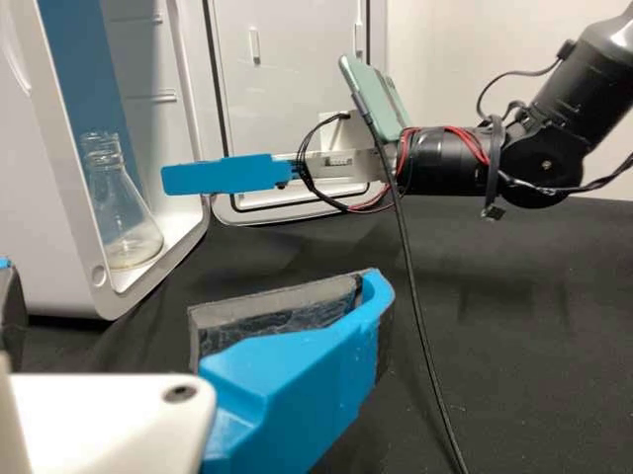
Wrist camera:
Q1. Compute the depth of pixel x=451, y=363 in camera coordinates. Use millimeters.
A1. 357 millimeters

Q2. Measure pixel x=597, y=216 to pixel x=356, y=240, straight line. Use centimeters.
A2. 33.7 centimeters

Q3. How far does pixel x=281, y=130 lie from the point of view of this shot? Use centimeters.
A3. 62.7 centimeters

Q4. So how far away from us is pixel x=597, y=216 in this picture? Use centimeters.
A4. 61.8 centimeters

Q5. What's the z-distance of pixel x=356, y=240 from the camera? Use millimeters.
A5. 588 millimeters

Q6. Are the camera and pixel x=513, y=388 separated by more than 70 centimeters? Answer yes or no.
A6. No

